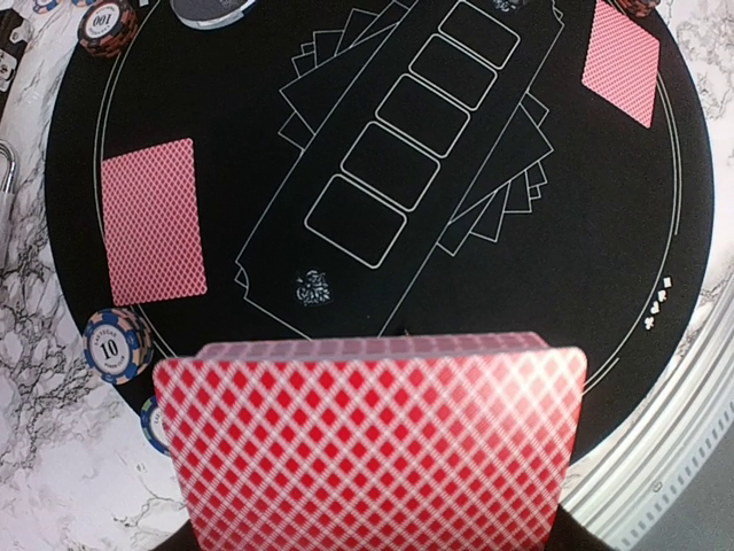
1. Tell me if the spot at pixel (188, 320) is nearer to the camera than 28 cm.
yep
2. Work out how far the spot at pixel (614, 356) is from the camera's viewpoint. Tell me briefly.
Looks like 22.0 cm.
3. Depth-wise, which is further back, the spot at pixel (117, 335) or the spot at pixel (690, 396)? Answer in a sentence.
The spot at pixel (690, 396) is further away.
